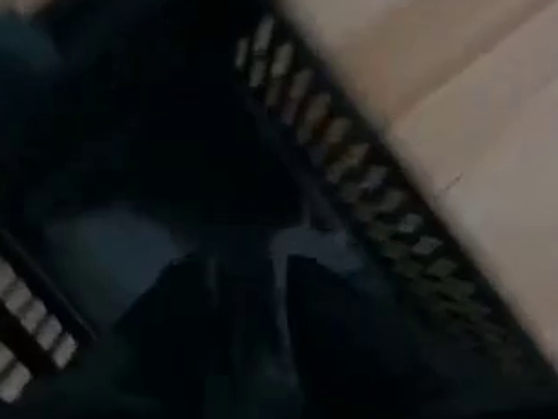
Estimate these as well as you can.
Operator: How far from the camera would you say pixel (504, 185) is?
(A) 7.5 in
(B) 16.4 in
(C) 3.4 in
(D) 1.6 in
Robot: (A)
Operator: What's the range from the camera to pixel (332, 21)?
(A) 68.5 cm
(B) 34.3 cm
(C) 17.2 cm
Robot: (C)
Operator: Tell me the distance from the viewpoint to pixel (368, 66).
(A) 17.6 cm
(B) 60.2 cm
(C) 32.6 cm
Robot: (A)
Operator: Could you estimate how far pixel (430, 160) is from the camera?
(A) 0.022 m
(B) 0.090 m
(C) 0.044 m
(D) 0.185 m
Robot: (D)
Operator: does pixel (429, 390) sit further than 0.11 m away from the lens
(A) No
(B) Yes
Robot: (A)
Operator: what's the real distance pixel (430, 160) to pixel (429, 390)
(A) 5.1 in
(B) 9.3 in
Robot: (A)
